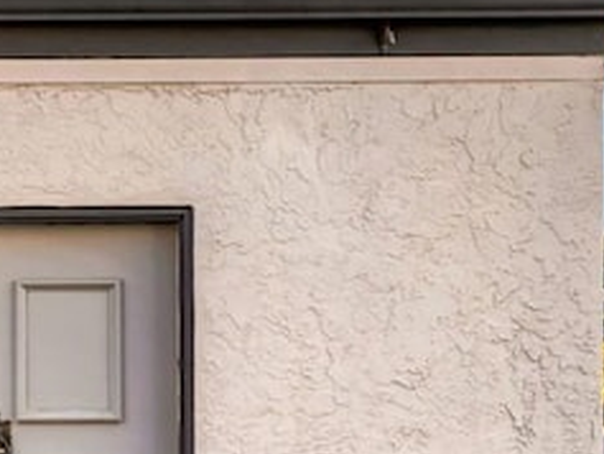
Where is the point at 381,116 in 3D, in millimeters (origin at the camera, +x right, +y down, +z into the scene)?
(213, -300, 4399)

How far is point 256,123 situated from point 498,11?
70cm

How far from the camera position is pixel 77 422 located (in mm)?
4410

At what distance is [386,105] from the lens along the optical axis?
4398 millimetres

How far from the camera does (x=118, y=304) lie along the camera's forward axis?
14.6 ft

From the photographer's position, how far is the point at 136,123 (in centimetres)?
436

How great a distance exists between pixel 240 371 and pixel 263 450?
0.22 meters

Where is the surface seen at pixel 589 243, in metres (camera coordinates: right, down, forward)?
(0.78, 0.05, 4.41)

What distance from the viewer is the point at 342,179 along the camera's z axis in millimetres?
4395

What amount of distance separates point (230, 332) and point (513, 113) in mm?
966

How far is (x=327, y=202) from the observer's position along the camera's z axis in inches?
173

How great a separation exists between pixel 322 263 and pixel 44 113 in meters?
0.86

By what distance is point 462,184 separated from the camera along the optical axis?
4394mm

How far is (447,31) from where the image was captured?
14.4 feet

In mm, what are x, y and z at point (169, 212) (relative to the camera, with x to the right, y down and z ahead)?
(-362, -39, 4376)

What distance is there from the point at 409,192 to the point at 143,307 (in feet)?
2.61

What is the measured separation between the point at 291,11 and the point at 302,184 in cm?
47

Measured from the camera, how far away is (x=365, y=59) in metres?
4.38
